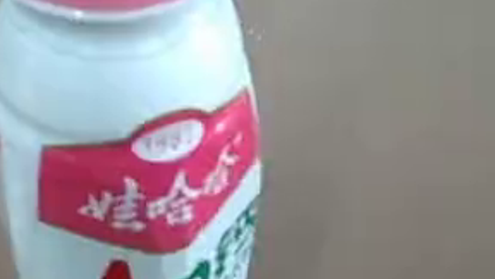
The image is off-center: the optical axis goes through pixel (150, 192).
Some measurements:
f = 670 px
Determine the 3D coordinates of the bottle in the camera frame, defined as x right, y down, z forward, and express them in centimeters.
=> (-0.5, -0.5, 11.5)
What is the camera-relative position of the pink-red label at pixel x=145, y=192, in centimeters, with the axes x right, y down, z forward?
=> (-0.1, 0.0, 12.0)
